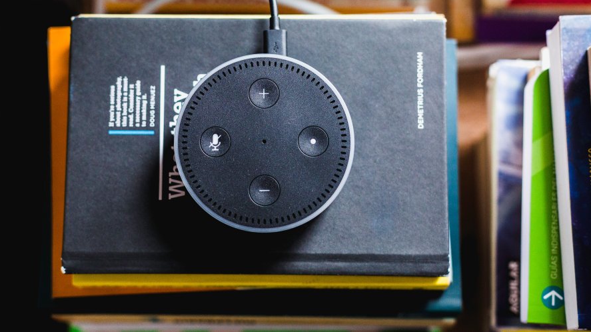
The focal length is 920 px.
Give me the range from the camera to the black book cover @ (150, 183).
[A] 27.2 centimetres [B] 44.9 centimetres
[B] 44.9 centimetres
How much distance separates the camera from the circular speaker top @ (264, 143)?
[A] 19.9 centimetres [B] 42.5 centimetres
[B] 42.5 centimetres
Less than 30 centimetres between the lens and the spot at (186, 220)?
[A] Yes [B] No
[B] No
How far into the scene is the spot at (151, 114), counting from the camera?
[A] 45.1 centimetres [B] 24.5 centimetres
[A] 45.1 centimetres
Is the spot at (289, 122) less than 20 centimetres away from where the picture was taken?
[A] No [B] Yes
[A] No
